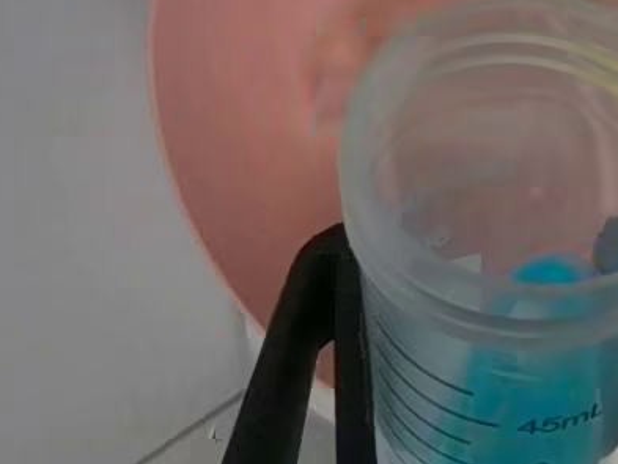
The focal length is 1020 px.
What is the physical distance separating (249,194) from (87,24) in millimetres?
88

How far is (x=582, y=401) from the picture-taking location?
101 millimetres

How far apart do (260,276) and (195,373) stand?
0.142 meters

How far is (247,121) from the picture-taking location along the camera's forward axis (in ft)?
1.024

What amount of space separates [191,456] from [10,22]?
21.0cm

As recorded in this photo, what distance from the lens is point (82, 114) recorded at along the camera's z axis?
0.360 m

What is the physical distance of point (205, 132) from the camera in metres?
0.306

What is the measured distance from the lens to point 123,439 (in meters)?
0.419

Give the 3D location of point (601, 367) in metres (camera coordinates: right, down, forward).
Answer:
(0.029, 0.013, 0.098)

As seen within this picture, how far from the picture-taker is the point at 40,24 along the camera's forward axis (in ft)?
1.109

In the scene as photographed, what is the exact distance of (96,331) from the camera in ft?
1.287

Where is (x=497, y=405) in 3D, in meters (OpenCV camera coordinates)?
(0.019, 0.018, 0.102)

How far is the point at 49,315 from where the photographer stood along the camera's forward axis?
374 mm

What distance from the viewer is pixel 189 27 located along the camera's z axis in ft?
0.945

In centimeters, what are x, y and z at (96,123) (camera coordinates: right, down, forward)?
(-7.3, -3.7, 36.6)
